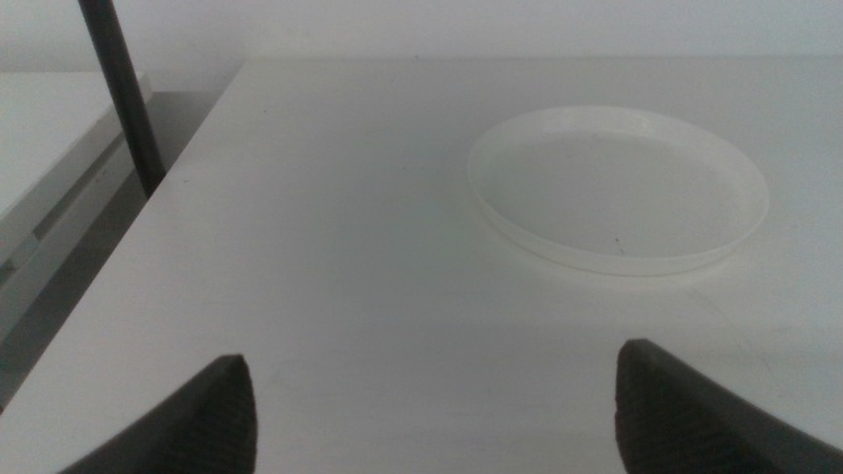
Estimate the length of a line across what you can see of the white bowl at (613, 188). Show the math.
Real size ≈ 18.0 cm
Opposite edges: (473, 190), (767, 190)
Size in the image = 767 − 473 = 294 px
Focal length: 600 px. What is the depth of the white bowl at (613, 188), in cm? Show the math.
Distance = focal length × real size ÷ size in the image = 600 × 18.0 ÷ 294 = 36.7 cm
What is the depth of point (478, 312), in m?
0.313
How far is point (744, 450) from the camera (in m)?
0.077
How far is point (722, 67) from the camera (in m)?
0.561
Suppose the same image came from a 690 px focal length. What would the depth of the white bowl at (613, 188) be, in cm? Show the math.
Distance = focal length × real size ÷ size in the image = 690 × 18.0 ÷ 294 = 42.2 cm
